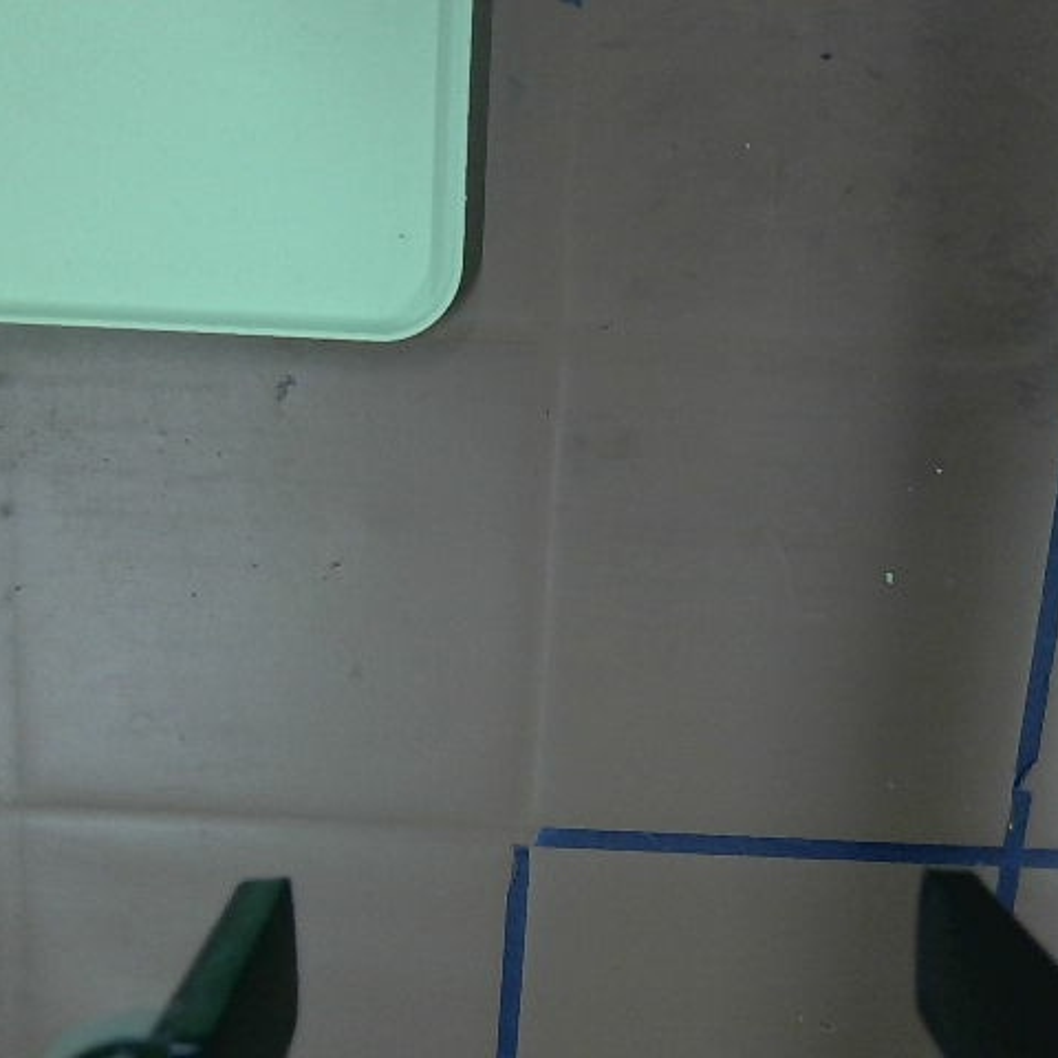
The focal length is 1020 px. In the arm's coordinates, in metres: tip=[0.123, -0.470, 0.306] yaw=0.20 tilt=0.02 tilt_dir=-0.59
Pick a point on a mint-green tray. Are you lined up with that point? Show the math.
Mint-green tray: pixel (243, 166)
Going straight down, the gripper lands at: (548, 580)
Offset right in the picture ≈ -0.125 m
Offset up in the picture ≈ 0.183 m
Picture right, in the arm's axes = (cos(yaw), sin(yaw)) = (cos(0.20), sin(0.20)) = (0.980, 0.199)
Picture up, in the arm's axes = (-sin(yaw), cos(yaw)) = (-0.199, 0.980)
Move = offset right × picture right + offset up × picture up = -0.125 × (0.980, 0.199) + 0.183 × (-0.199, 0.980) = (-0.159, 0.154) m
New position = tip + move = (0.123, -0.470) + (-0.159, 0.154) = (-0.036, -0.316) m
Distance to move = √((-0.159)² + 0.154²) = 0.221 m
Lined up (within 0.02 m)? 0.221 ≥ 0.02, so no
